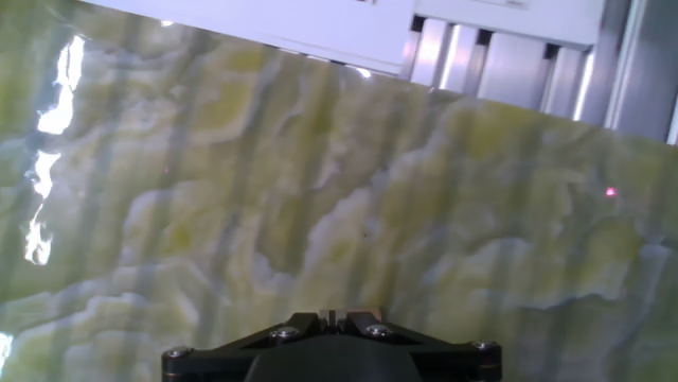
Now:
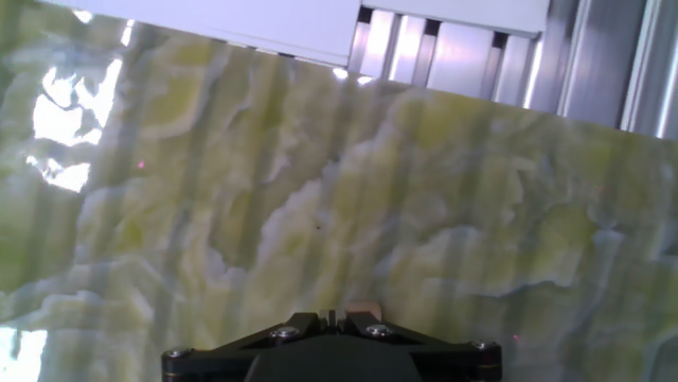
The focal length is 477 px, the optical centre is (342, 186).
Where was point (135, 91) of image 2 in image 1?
[186, 96]
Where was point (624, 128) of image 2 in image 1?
[672, 143]
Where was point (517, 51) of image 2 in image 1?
[568, 63]
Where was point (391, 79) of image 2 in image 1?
[442, 88]
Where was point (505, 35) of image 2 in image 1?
[557, 47]
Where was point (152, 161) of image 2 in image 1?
[202, 165]
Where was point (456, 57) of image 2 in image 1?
[507, 68]
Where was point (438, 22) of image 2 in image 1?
[490, 32]
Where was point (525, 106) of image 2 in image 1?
[575, 118]
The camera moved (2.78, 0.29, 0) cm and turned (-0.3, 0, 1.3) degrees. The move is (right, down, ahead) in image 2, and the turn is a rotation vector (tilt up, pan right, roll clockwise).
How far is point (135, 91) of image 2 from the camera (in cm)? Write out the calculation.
Same point in image 1: (186, 96)
Lens distortion: small
With the camera's turn undone = (186, 96) rotated by (0.3, 0, -1.3) degrees = (184, 97)
Shift in x = 184 - 135 = 49 px
Pixels from centre = 184 - 342 = -158 px
Depth = (focal length × move right - pixels from centre × move ahead) / shift = (477 × 2.78 - (-158) × 0) / 49 = (1326.06 - 0) / 49 = 1326.06 / 49 = 27.1 cm
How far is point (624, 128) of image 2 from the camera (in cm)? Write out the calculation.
Same point in image 1: (672, 143)
Lens distortion: small
With the camera's turn undone = (672, 143) rotated by (0.3, 0, -1.3) degrees = (671, 133)
Shift in x = 671 - 624 = 47 px
Pixels from centre = 671 - 342 = 329 px
Depth = (focal length × move right - pixels from centre × move ahead) / shift = (477 × 2.78 - 329 × 0) / 47 = (1326.06 - 0) / 47 = 1326.06 / 47 = 28.2 cm
